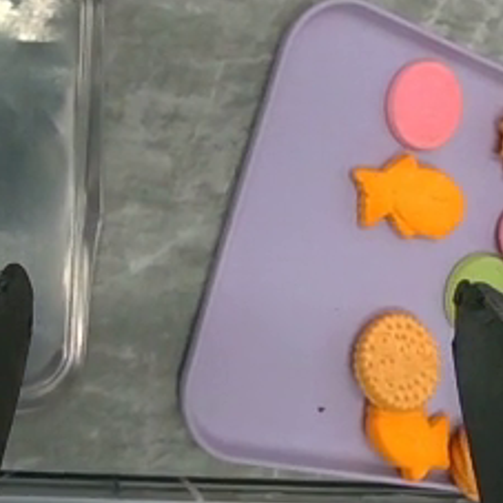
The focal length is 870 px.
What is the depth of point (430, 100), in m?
0.434
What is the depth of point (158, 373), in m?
0.388
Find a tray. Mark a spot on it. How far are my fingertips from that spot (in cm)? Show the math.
Where the fingertips would meet: at (239, 295), depth ≈ 14.9 cm
Tray: at (269, 395), depth ≈ 41.3 cm
Ahead = object depth - fingertip depth = 41.3 - 14.9 = 26.4 cm
Right of the fingertips ≈ 0.4 cm
Down from the fingertips ≈ 7.9 cm
Straight-line distance = sqrt(ahead^2 + right^2 + down^2) = sqrt(26.4^2 + 0.4^2 + 7.9^2) = 27.6 cm
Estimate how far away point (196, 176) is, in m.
0.385
